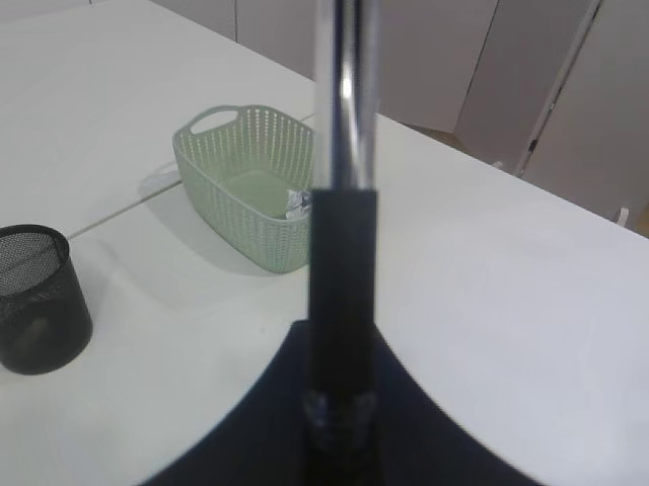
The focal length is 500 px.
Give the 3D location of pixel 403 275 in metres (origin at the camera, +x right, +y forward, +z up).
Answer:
(0.088, 0.562, -0.056)

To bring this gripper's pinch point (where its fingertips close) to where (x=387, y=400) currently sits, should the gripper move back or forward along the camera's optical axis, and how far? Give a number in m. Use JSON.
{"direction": "back", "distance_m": 0.038}

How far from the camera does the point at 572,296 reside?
1.857ft

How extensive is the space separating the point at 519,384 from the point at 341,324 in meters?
0.465

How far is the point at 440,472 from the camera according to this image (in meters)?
0.063

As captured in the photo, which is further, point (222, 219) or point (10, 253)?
point (222, 219)

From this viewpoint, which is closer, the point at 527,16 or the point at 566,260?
the point at 566,260

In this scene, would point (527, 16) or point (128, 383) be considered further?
point (527, 16)

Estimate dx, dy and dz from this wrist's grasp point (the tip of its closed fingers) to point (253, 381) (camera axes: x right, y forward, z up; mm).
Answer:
(-67, 328, -107)

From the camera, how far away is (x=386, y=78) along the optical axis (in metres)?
2.059

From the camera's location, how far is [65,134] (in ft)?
2.291

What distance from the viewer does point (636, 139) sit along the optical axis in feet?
5.148

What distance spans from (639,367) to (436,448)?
539 mm

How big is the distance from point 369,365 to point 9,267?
0.448 m

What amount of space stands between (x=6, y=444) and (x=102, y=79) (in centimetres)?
60.7

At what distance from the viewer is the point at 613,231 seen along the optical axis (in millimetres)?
660

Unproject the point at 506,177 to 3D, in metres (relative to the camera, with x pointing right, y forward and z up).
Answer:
(0.264, 0.728, 0.071)

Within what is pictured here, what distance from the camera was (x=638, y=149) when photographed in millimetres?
1588

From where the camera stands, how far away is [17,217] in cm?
57.0

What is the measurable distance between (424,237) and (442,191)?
4.09 inches

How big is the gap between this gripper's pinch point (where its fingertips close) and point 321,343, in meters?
0.055

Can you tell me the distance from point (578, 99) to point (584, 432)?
139.5cm

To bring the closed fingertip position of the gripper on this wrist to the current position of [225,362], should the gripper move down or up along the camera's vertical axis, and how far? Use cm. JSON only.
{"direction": "down", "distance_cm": 9.4}

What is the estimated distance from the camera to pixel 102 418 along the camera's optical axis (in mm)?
410

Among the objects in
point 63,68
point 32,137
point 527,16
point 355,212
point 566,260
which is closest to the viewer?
point 355,212

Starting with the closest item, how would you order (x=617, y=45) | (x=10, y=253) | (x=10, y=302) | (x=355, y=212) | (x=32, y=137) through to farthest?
(x=355, y=212) < (x=10, y=302) < (x=10, y=253) < (x=32, y=137) < (x=617, y=45)

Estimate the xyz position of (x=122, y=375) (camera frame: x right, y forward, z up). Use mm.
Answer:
(-178, 440, -130)
